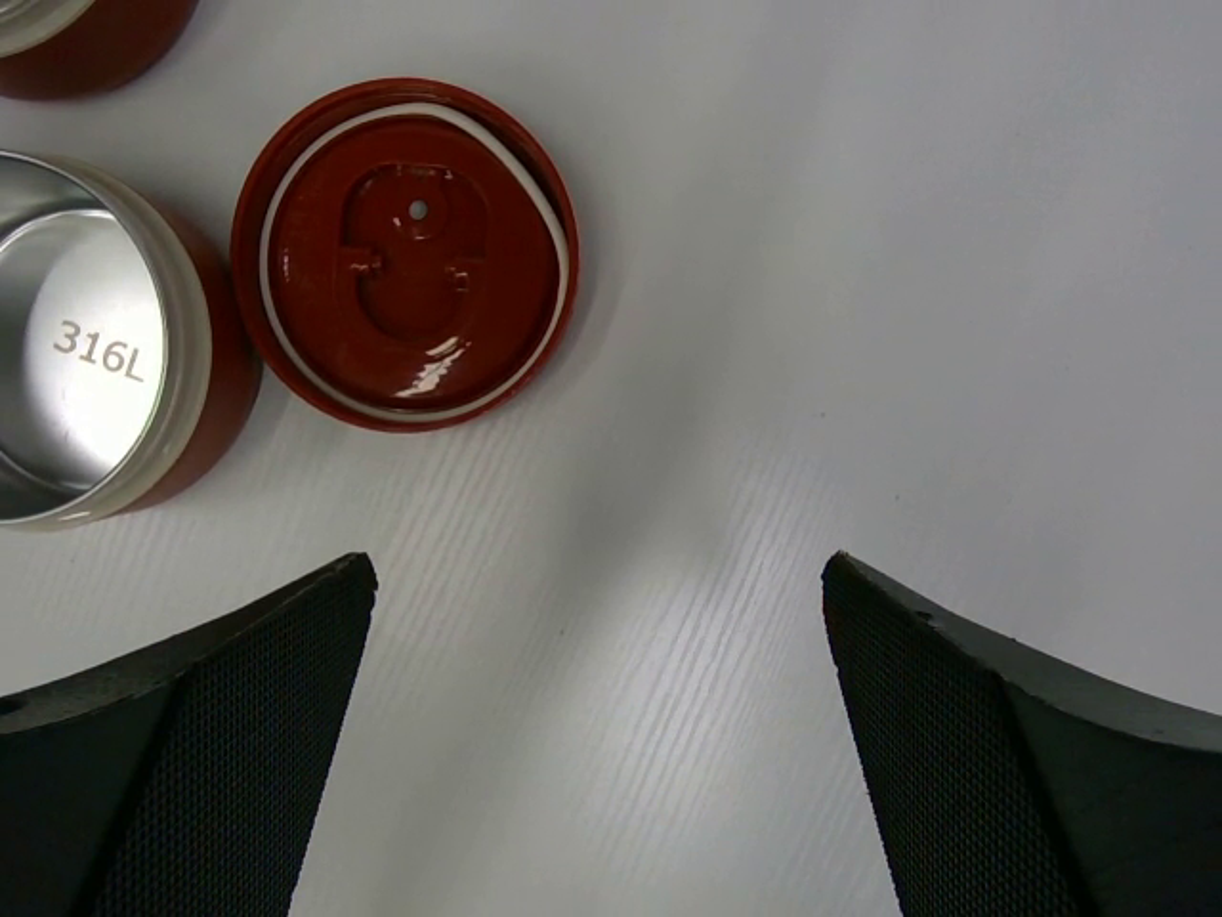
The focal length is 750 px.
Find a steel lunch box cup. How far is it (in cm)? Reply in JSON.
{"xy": [128, 367], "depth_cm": 26.0}
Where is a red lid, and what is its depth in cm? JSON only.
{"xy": [405, 228], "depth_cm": 25.5}
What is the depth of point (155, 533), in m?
0.273
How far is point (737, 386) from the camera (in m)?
0.268
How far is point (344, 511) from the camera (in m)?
0.272
